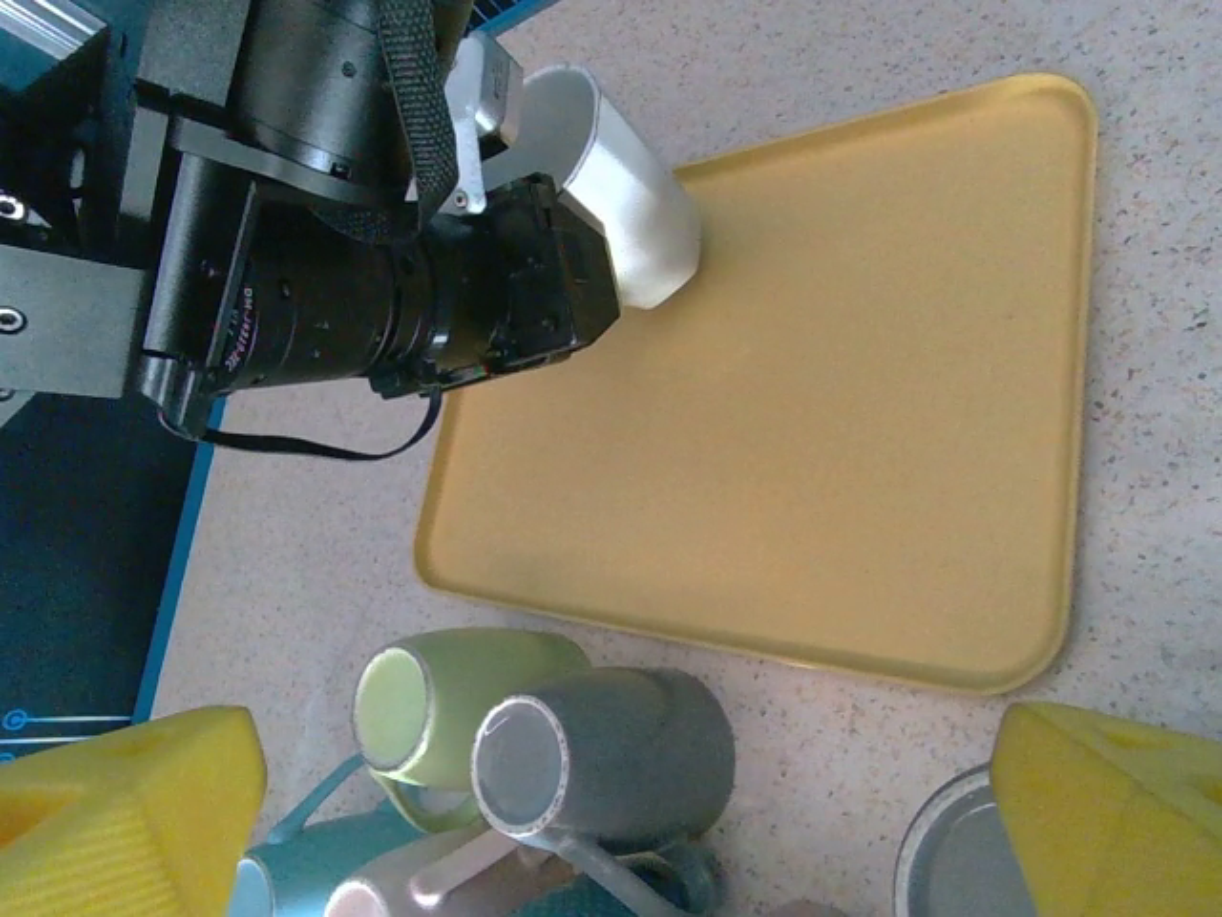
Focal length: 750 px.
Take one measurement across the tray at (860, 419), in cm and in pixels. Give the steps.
Actual size ≈ 26.9 cm
Edge pixels: (735, 648), (791, 137)
Size in the image = sqrt((791 - 735)^2 + (648 - 137)^2) = 514 px
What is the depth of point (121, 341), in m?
0.169
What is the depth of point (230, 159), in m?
0.168
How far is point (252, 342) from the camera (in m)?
0.190
